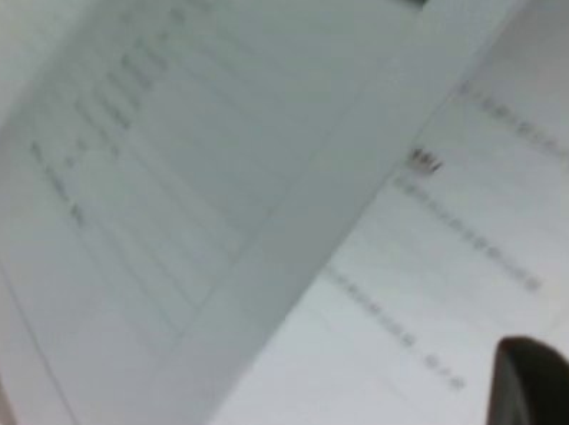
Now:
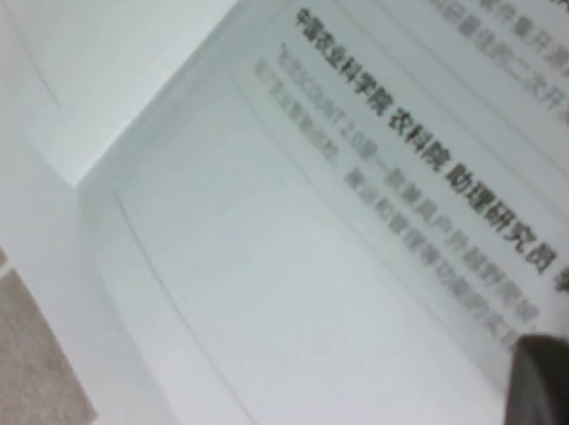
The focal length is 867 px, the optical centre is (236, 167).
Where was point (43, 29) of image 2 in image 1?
out of view
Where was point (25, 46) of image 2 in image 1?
out of view
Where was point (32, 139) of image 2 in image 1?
out of view
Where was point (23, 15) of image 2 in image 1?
out of view
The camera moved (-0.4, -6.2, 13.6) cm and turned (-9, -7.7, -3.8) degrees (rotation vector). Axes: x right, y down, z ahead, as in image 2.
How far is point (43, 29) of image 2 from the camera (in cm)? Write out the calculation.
Match in image 1: out of view, so can't triangulate
Estimated depth ~ 20.5 cm
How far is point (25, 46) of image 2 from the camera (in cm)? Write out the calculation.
Match in image 1: out of view, so can't triangulate
Estimated depth ~ 20.9 cm
